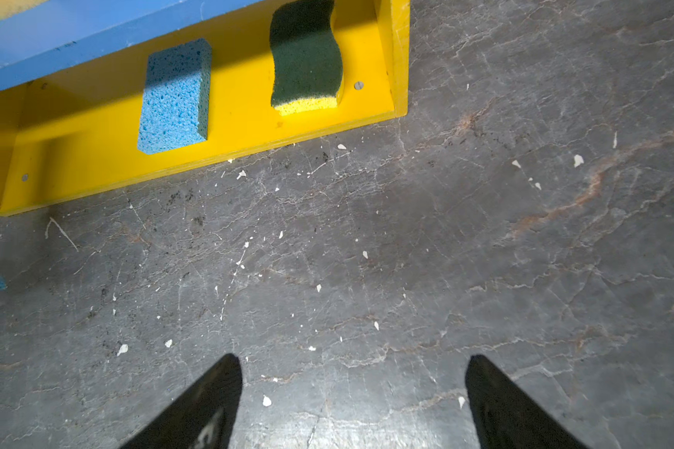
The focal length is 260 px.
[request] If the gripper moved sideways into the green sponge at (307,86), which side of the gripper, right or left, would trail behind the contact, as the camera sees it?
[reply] right
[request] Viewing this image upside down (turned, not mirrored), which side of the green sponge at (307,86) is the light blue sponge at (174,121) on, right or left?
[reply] right
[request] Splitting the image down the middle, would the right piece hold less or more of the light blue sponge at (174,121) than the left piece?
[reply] less
